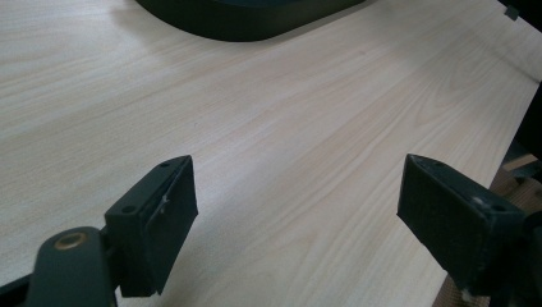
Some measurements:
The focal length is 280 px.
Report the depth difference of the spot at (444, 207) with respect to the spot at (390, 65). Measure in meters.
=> approximately -0.181m
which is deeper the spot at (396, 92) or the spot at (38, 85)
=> the spot at (396, 92)
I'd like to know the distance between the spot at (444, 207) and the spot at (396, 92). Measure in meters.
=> approximately 0.185m
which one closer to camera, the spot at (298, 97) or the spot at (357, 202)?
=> the spot at (357, 202)
